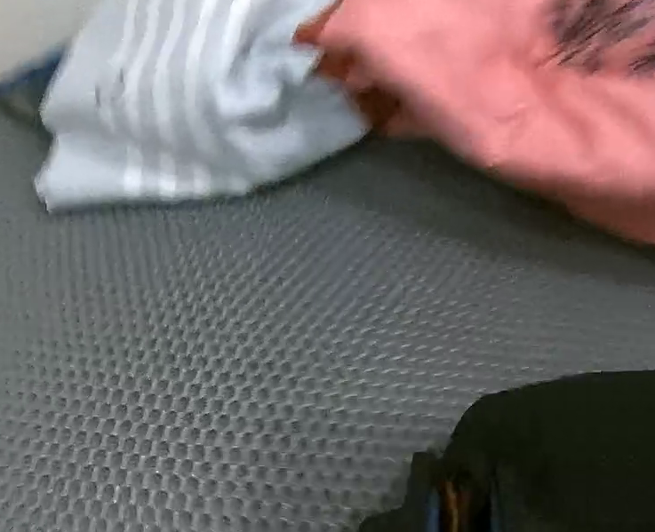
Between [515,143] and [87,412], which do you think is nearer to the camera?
[87,412]

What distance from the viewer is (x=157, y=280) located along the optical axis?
0.198 m

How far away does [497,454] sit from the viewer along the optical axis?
0.463 feet

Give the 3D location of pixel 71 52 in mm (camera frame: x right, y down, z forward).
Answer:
(-136, -109, 244)

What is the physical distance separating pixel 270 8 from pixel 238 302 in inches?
4.81

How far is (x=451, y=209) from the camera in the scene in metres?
0.239

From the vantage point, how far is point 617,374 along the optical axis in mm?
170

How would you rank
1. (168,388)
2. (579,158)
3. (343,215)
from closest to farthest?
(168,388)
(579,158)
(343,215)

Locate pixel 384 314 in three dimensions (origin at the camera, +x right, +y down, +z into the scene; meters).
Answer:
(0.020, 0.018, 0.195)

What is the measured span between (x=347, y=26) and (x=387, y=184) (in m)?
0.077

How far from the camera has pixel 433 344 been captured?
0.614 ft

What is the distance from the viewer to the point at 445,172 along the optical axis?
10.11 inches

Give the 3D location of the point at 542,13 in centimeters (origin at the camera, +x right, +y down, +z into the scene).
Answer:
(9.0, -11.8, 21.6)

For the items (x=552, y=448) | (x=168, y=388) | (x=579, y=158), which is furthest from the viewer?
(x=579, y=158)

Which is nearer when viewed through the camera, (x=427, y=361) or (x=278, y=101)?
(x=427, y=361)

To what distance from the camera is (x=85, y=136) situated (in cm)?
22.6

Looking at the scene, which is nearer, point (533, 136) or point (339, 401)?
point (339, 401)

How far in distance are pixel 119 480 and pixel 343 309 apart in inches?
3.81

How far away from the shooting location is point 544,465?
5.41 inches

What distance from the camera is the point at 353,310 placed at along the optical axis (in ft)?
0.641

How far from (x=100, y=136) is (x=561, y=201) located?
20.2cm

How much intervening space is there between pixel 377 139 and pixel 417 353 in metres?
0.127

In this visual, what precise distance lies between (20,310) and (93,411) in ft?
0.181
